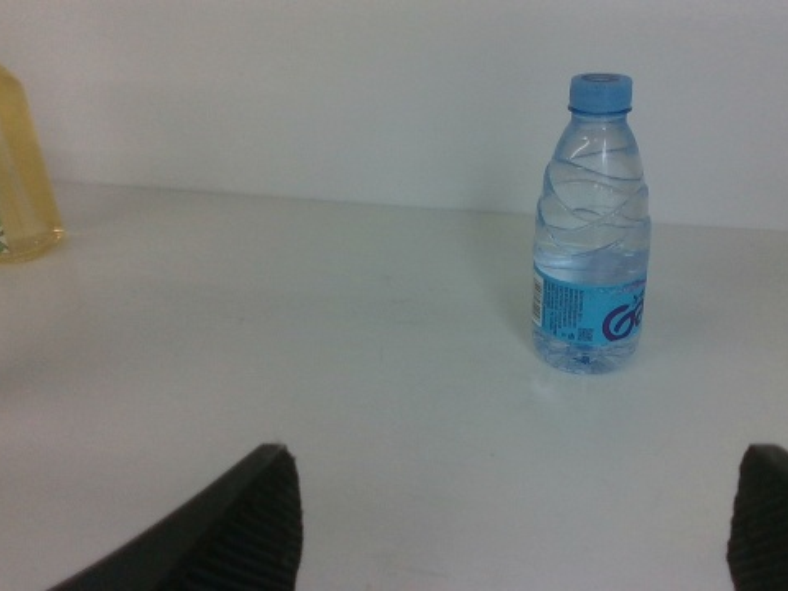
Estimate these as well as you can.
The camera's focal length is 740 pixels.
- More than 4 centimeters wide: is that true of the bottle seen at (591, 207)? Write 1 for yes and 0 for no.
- 1
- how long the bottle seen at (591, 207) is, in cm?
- Looks like 16.5 centimeters.
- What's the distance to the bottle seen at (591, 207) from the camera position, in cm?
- 38.0 centimeters or so.
